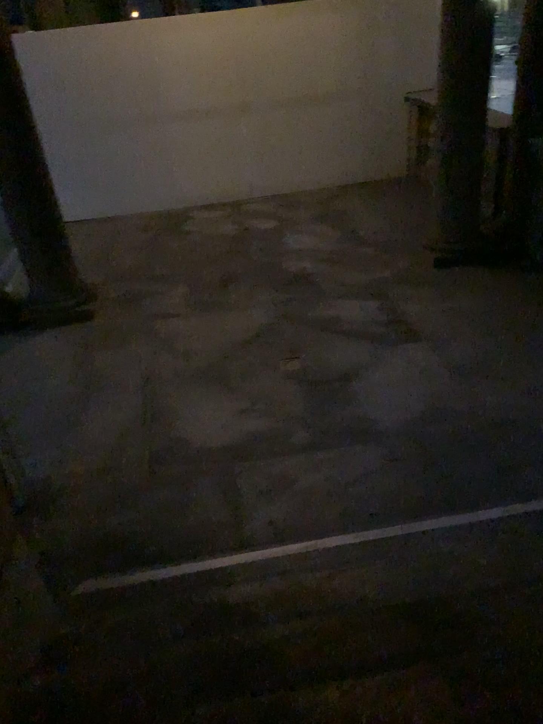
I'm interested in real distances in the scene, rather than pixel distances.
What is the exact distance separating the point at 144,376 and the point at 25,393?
0.81 metres

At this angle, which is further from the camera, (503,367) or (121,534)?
(503,367)

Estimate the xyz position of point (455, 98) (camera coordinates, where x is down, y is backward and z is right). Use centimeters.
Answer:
(-203, -477, 147)

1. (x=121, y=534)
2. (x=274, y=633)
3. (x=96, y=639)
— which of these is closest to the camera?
(x=274, y=633)

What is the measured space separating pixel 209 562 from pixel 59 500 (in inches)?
44.3

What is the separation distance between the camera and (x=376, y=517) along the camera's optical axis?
9.32ft

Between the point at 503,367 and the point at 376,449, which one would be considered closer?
the point at 376,449

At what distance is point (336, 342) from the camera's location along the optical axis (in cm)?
438

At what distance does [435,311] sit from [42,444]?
2978 mm

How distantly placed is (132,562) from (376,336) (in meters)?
2.44

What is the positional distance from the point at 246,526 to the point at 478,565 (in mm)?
1137

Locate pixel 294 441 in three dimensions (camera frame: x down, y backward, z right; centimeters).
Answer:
(50, -346, 14)

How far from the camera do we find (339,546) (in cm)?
254

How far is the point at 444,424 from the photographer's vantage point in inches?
136

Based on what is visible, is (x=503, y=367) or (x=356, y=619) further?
(x=503, y=367)

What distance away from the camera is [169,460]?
3.42m

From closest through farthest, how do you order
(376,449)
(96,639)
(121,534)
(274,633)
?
(274,633) → (96,639) → (121,534) → (376,449)

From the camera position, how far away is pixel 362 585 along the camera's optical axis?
2.19 m

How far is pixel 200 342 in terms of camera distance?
4578 millimetres

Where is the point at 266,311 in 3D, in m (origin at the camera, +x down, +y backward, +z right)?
(-0.35, -4.93, -0.04)

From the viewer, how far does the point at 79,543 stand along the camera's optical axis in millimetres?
2930

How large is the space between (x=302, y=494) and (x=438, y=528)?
2.51 ft

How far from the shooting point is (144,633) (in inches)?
82.7
